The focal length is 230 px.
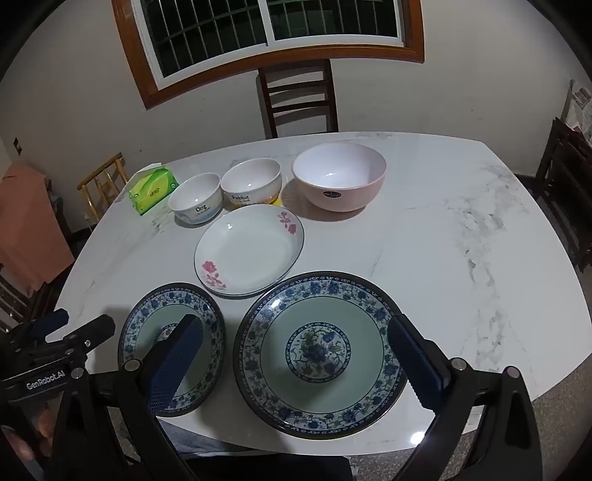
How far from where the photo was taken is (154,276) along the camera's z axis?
36.0cm

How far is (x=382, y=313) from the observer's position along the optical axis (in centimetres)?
24.5

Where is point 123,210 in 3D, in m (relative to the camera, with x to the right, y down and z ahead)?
(-0.538, -0.129, 0.557)

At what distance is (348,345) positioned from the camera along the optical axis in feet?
0.782

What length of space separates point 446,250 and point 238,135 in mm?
1191

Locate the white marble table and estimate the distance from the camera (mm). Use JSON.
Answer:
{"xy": [462, 241], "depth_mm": 300}

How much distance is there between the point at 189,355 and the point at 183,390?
0.678 feet

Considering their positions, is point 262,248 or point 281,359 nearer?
point 281,359

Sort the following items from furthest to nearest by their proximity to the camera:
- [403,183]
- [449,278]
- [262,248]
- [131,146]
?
[131,146]
[403,183]
[262,248]
[449,278]

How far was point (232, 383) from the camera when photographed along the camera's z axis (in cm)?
23.2

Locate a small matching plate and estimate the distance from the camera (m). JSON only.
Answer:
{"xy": [211, 348], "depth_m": 0.255}

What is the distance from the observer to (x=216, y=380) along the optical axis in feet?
0.711

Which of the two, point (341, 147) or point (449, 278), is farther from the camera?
point (341, 147)

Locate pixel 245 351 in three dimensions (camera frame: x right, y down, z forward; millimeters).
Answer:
(-57, 116, 241)

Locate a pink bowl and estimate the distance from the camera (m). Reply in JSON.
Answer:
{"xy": [339, 175], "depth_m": 0.407}

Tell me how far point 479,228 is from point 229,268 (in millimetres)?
438

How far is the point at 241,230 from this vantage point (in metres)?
0.382

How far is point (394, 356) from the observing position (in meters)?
0.212

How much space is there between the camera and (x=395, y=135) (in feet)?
1.795

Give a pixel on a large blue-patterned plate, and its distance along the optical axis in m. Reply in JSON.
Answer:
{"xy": [322, 355], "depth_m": 0.237}

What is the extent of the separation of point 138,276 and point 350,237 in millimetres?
398

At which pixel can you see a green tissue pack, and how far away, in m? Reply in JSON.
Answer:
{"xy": [153, 190], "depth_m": 0.491}
